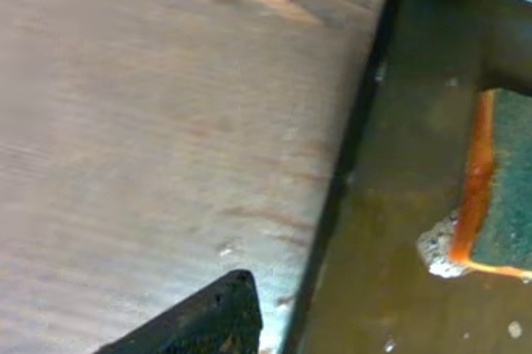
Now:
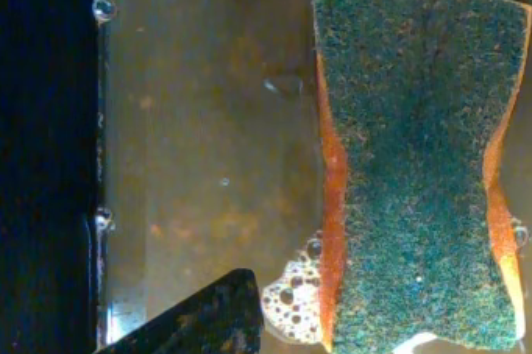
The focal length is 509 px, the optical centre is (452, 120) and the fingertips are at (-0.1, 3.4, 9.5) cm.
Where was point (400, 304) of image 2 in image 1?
[507, 240]
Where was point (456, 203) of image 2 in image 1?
out of view
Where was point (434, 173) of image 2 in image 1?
out of view
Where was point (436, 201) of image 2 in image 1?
[531, 193]
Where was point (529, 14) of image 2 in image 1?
out of view
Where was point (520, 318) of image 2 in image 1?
out of view
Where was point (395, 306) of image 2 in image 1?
[504, 240]
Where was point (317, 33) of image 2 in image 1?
[491, 104]
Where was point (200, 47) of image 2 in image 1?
[415, 105]
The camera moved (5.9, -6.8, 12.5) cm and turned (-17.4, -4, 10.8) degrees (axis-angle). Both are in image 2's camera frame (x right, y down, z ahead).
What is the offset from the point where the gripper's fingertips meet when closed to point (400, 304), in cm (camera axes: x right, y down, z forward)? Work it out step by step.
Match in image 1: (507, 240)
Lens distortion: small
With the camera's turn undone = (507, 240) rotated by (17.4, 4, -10.8) degrees = (549, 69)
Shift in y = 69 - 304 = -235 px
Pixels from centre = 69 - 120 = -51 px
Depth = (focal length * move down - pixels from centre * move ahead) / shift = (509 * (-6.8) - (-51) * 12.5) / (-235) = (-3461.2 - (-637.5)) / (-235) = -2823.7 / (-235) = 12.0 cm
Right of the camera = (x - centre x) * depth / focal length = (400 - 452) * 12.0 / 509 = -1.2 cm
Down from the camera = (y - centre y) * depth / focal length = (304 - 120) * 12.0 / 509 = 4.3 cm
Offset = (right, down, depth) - fingertips = (-1.2, 4.3, 12.0) - (-0.1, 3.4, 9.5) = (-1.1, 0.9, 2.5) cm
If I closed now, would that point be between the fingertips? no
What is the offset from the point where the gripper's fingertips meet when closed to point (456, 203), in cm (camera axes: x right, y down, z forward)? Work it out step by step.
Match in image 1: out of view, so can't triangulate
Estimated depth: about 12.0 cm
Right of the camera = (x - centre x) * depth / focal length = (456 - 452) * 12.0 / 509 = 0.1 cm
Down from the camera = (y - centre y) * depth / focal length = (203 - 120) * 12.0 / 509 = 2.0 cm
Offset = (right, down, depth) - fingertips = (0.1, 2.0, 12.0) - (-0.1, 3.4, 9.5) = (0.2, -1.4, 2.5) cm
If I closed now, would that point be between the fingertips? no
